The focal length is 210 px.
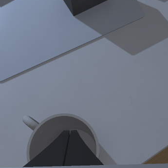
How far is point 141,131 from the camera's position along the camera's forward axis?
332 millimetres

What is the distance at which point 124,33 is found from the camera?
0.40 metres

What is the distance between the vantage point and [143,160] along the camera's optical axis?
0.32 metres

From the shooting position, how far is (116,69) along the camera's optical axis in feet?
1.22

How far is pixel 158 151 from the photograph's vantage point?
32.0cm

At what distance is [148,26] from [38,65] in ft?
0.74

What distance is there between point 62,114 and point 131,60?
0.20 metres

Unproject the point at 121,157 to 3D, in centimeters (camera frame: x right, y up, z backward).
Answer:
(5.8, -11.4, -32.1)

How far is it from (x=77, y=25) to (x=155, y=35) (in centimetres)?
15.2

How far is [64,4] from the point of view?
1.411 ft

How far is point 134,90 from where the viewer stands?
0.36 m

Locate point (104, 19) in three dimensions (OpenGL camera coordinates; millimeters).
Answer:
(40, 128, -410)

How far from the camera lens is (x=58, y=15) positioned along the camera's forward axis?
1.382 feet

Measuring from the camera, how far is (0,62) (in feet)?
1.29

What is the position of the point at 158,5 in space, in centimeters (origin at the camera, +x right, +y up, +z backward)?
(15.1, 16.0, -41.6)

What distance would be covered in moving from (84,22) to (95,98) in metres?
0.16
